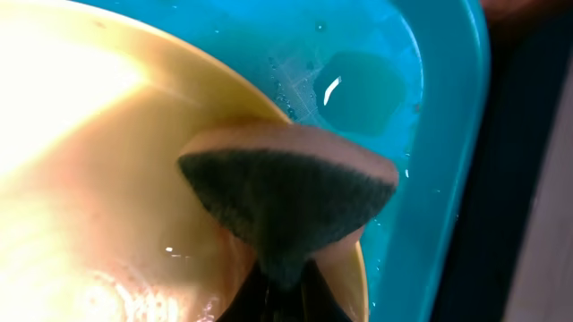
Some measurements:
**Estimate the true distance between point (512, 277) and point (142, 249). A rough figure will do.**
The distance is about 4 inches.

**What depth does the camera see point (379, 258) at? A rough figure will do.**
Maybe 4 inches.

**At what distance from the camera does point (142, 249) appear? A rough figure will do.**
It's about 4 inches away.

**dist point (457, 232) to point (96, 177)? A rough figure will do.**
Around 5 inches, point to point.

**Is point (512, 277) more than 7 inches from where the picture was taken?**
no

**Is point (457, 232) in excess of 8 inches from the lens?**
no

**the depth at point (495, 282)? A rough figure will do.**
Depth: 3 inches.

